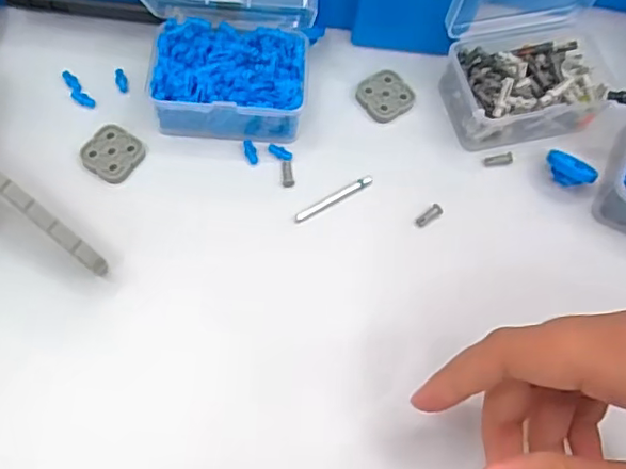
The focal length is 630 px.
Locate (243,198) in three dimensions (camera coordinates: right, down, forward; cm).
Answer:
(-3.3, -1.7, 29.7)

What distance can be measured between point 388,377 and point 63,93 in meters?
0.208

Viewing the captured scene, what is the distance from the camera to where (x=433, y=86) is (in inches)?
12.92

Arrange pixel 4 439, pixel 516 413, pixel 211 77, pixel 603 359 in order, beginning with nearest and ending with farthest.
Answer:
1. pixel 603 359
2. pixel 516 413
3. pixel 4 439
4. pixel 211 77

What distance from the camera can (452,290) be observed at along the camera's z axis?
29.0 centimetres

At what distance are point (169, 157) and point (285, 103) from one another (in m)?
0.063

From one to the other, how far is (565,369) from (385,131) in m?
0.161

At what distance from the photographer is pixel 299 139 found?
31.0 centimetres

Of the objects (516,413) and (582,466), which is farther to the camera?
(516,413)

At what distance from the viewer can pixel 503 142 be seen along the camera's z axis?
1.041 feet

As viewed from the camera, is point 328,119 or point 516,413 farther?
point 328,119

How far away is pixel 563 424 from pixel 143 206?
0.651 ft

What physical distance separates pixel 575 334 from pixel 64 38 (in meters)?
0.281

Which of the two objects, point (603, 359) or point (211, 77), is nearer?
point (603, 359)

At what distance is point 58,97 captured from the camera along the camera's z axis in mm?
305

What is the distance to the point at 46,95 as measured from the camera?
30.5 centimetres

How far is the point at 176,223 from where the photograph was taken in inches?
11.38

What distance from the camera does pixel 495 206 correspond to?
12.00 inches

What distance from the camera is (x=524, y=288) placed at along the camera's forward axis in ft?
0.975

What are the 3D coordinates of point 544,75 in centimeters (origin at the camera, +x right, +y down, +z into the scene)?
(11.4, -7.8, 31.4)

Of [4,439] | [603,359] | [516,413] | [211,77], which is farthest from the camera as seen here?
[211,77]

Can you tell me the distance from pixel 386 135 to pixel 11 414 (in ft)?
0.698

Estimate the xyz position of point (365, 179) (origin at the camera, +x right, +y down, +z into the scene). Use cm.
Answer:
(2.5, -2.7, 30.3)
